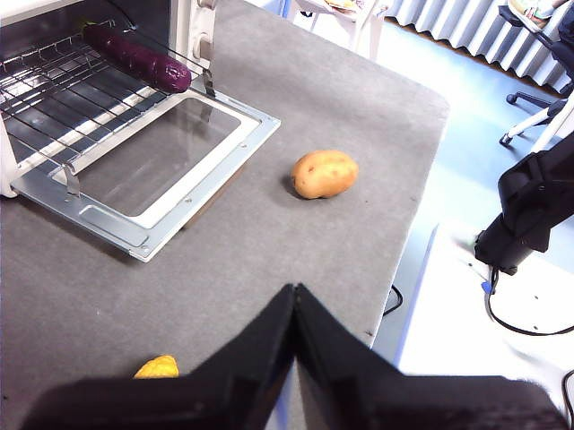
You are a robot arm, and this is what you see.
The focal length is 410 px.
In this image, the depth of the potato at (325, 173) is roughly 520mm.
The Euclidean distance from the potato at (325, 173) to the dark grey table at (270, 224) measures 96mm.
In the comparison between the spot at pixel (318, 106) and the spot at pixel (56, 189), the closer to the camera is the spot at pixel (56, 189).
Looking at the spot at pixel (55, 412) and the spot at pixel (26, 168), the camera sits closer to the spot at pixel (55, 412).
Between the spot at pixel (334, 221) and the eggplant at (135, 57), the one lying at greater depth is the spot at pixel (334, 221).
